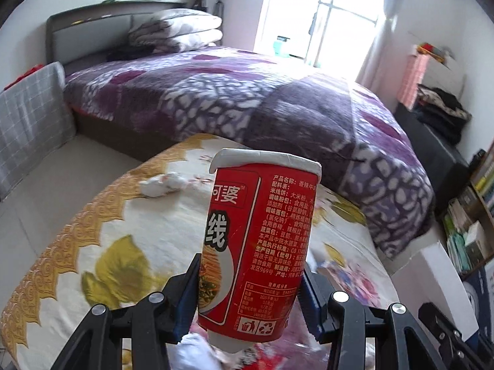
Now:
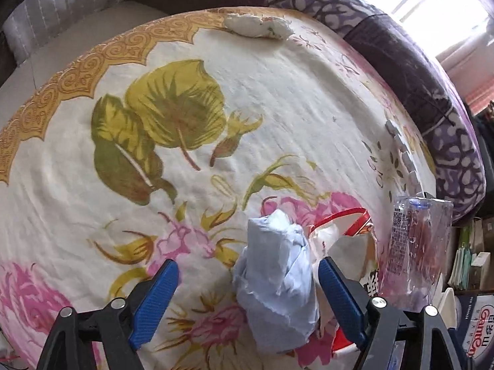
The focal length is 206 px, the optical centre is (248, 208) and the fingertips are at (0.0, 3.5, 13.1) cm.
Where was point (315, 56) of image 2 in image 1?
[206, 194]
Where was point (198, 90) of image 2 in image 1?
[133, 260]
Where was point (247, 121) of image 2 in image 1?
[164, 275]
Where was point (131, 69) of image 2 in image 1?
[93, 250]
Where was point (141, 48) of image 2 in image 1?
[94, 230]
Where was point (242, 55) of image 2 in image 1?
[154, 220]
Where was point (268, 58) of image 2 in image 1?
[173, 214]
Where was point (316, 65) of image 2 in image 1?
[208, 202]
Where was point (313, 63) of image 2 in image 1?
[205, 202]
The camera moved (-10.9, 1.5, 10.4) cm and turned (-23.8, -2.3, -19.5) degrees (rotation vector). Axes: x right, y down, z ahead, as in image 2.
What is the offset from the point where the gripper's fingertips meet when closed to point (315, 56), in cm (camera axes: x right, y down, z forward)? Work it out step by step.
Match in image 1: (206, 194)
Lens distortion: too large to triangulate
Estimated depth ~ 20.2 cm
Right of the camera ~ 8.6 cm
Down from the camera ~ -19.6 cm
Offset = (right, down, depth) - fingertips = (8.6, -19.6, 20.2) - (0.0, 3.5, 13.1) = (8.6, -23.1, 7.1) cm
Between the fingers? no
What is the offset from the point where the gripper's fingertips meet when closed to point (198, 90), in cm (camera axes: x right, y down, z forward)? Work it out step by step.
Match in image 1: (133, 260)
Lens distortion: too large to triangulate
Estimated depth ~ 15.5 cm
Right of the camera ~ -4.4 cm
Down from the camera ~ -10.4 cm
Offset = (right, down, depth) - fingertips = (-4.4, -10.4, 15.5) - (0.0, 3.5, 13.1) = (-4.4, -13.9, 2.4) cm
Between the fingers? no
